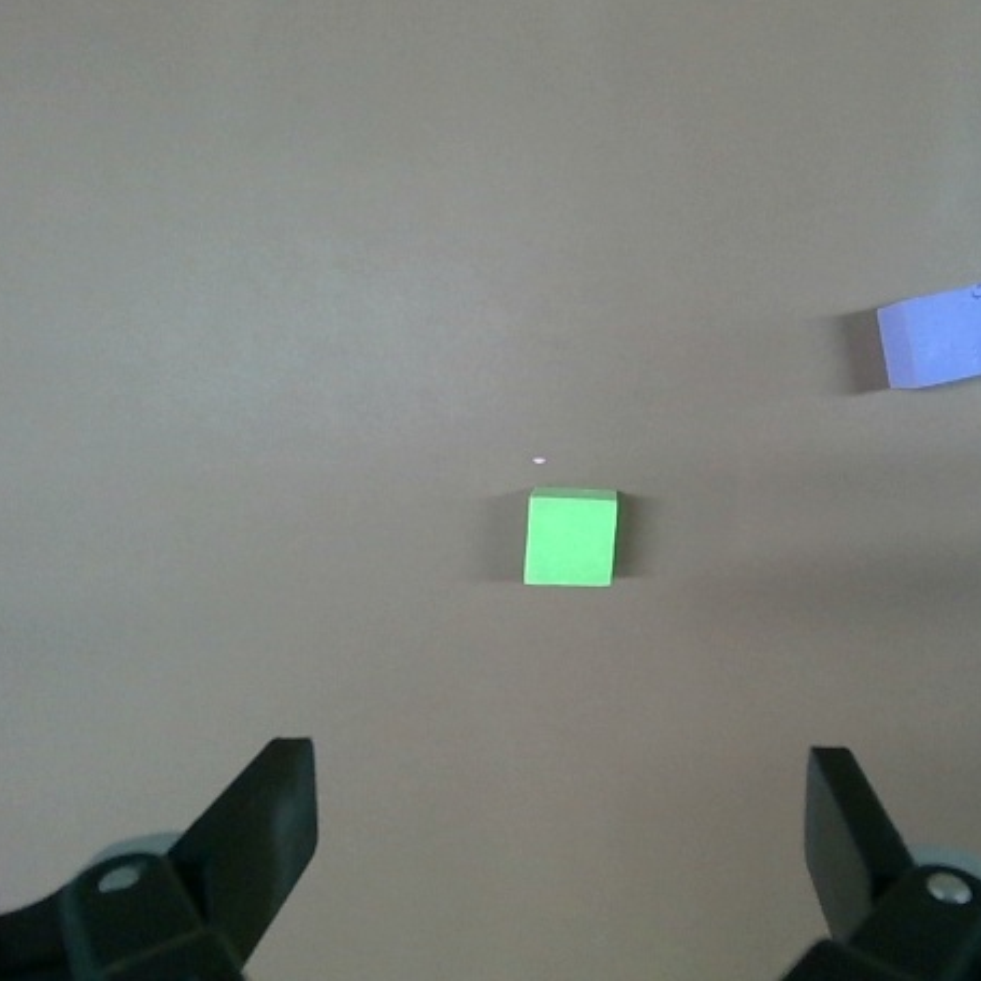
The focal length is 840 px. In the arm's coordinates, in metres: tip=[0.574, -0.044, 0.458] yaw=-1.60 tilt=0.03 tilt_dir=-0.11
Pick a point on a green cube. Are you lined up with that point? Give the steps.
Green cube: at (572, 522)
Where the gripper would land: (599, 530)
Offset right in the image ≈ -0.018 m
Offset up in the image ≈ 0.005 m
Image right, in the arm's axes = (cos(yaw), sin(yaw)) = (cos(-1.60), sin(-1.60)) = (-0.029, -1.000)
Image up, in the arm's axes = (-sin(yaw), cos(yaw)) = (1.000, -0.029)
Move = offset right × image right + offset up × image up = -0.018 × (-0.029, -1.000) + 0.005 × (1.000, -0.029) = (0.006, 0.018) m
Target = tip + move = (0.574, -0.044) + (0.006, 0.018) = (0.580, -0.026) m
Distance to move = √(0.006² + 0.018²) = 0.019 m
Lined up (within 0.02 m)? 0.019 < 0.02, so yes
